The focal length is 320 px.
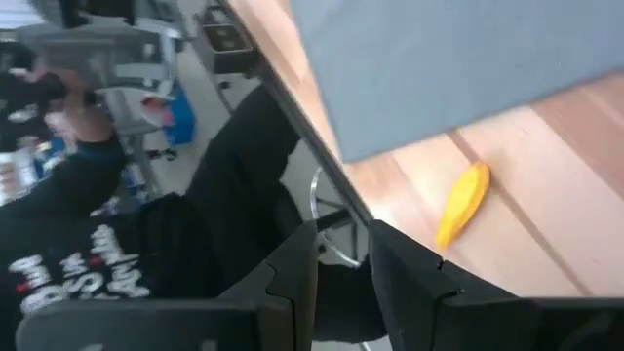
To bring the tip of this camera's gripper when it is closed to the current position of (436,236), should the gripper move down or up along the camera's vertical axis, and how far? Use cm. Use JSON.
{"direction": "down", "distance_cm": 2.1}

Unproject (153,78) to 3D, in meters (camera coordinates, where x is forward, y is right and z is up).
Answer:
(1.722, -0.875, 0.546)

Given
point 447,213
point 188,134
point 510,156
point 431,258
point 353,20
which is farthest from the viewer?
point 188,134

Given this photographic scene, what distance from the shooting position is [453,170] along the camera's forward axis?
200mm

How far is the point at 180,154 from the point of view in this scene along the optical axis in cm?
315.0

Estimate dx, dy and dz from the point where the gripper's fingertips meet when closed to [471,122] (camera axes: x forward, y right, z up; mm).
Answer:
(73, 81, 51)

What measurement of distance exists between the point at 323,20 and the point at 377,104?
8.3 cm

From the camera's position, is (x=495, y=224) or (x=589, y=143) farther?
(x=495, y=224)

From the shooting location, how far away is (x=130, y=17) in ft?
2.21

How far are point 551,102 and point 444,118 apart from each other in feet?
0.18

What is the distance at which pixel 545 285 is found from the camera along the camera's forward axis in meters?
0.17

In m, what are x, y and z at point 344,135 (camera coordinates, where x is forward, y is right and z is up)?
(0.263, 0.026, 0.036)

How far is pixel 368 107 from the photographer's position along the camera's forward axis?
0.774ft

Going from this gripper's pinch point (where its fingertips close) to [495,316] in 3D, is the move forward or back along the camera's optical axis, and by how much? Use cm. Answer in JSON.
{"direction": "back", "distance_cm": 6.6}

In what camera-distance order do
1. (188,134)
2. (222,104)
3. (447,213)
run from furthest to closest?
1. (188,134)
2. (222,104)
3. (447,213)

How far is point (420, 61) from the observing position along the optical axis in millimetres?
194

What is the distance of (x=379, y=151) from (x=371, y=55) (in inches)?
2.73

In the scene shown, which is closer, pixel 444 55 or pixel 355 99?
pixel 444 55

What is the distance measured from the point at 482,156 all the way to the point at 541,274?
0.07 metres

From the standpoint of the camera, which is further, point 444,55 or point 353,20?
point 353,20

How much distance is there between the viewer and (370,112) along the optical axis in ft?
0.78

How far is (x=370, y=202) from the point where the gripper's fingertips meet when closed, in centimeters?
16.1

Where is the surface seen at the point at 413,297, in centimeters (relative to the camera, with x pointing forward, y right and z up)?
(6.9, 2.2, -2.6)

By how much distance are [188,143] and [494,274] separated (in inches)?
129.08

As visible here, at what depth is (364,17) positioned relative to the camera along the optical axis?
0.22 meters

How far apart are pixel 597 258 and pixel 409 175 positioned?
0.11 meters

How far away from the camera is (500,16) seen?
15.5 centimetres
